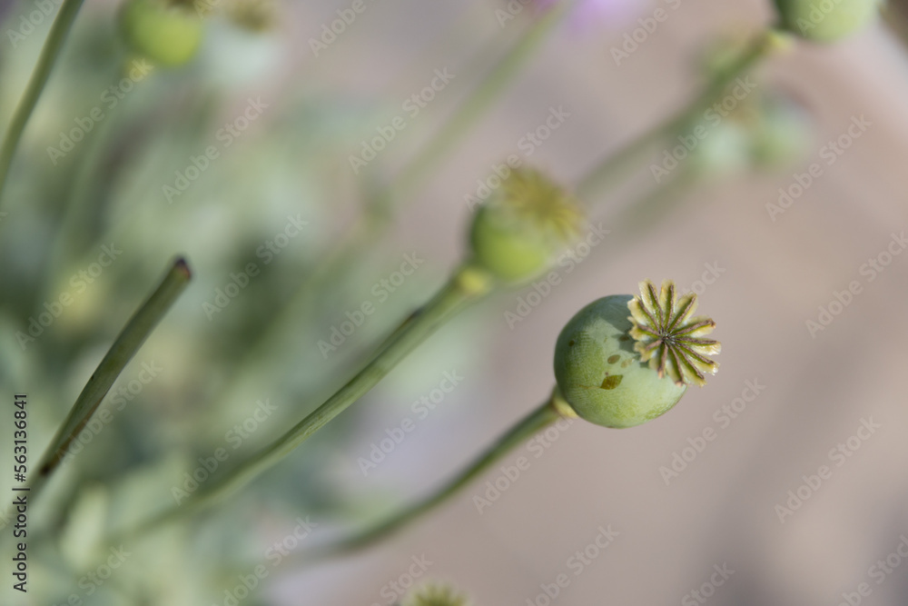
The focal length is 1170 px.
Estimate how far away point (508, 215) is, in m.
0.300
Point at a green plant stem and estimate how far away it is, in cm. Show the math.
Pixel: (340, 397)
Edges: (114, 541), (490, 283)
Size in the image = sqrt((490 - 114)**2 + (541 - 283)**2) = 456 px
Physical size ~ 11.4 cm
Depth = focal length * physical size / size in the image = 1170 * 11.4 / 456 = 29.2 cm
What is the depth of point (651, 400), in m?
0.314
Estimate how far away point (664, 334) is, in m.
0.313
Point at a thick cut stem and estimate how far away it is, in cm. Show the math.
Pixel: (112, 367)
Edges: (32, 496), (184, 262)
Size in the image = sqrt((184 - 32)**2 + (496 - 262)**2) = 279 px
Physical size ~ 6.7 cm
Depth = focal length * physical size / size in the image = 1170 * 6.7 / 279 = 28.1 cm
